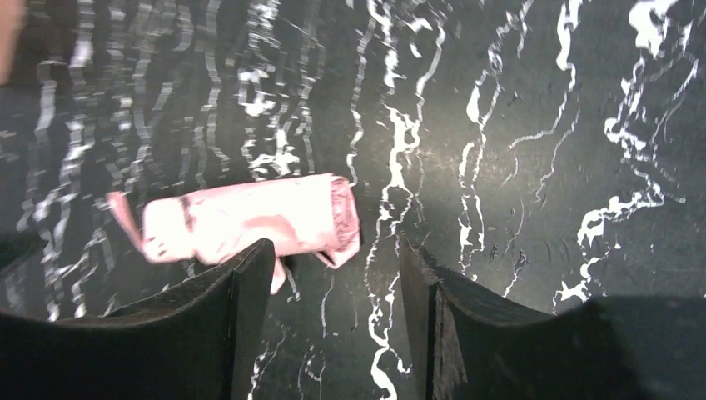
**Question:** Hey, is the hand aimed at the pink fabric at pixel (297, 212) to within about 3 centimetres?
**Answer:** no

